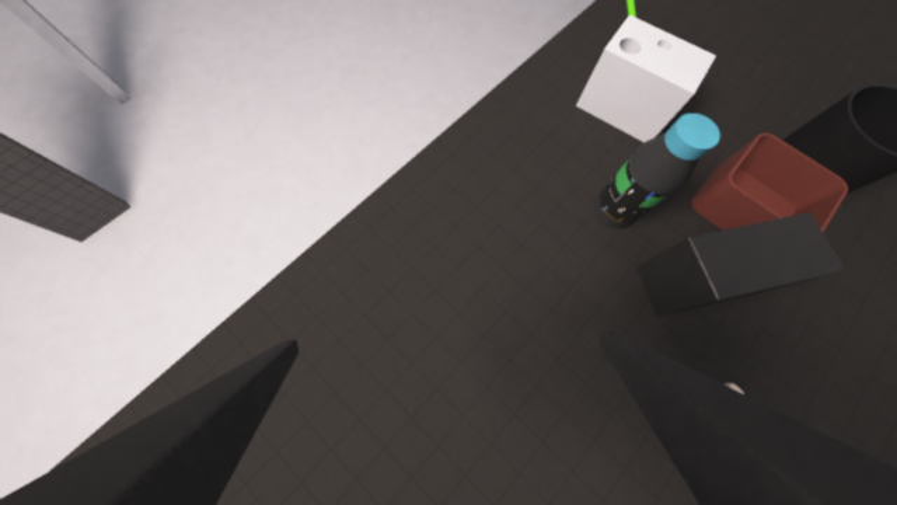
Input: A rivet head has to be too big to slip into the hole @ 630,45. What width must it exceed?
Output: 2.1 centimeters
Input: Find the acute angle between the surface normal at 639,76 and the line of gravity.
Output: 89 degrees
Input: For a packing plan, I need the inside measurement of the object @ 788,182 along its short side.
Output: 7.4 centimeters
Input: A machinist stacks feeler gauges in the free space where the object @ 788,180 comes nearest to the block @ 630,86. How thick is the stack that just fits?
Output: 7.1 centimeters
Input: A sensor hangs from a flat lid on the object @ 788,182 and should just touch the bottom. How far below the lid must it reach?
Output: 4.6 centimeters
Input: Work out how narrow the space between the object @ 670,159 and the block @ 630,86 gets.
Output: 7.1 centimeters
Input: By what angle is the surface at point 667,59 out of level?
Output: 0 degrees
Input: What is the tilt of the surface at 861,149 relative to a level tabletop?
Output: 90 degrees
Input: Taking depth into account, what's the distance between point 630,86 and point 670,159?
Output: 13.1 centimeters
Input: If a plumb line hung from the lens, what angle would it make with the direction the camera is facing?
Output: 19 degrees
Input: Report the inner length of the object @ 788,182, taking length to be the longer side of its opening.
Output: 8.2 centimeters
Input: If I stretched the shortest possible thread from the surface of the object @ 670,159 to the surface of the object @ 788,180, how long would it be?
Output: 5.9 centimeters
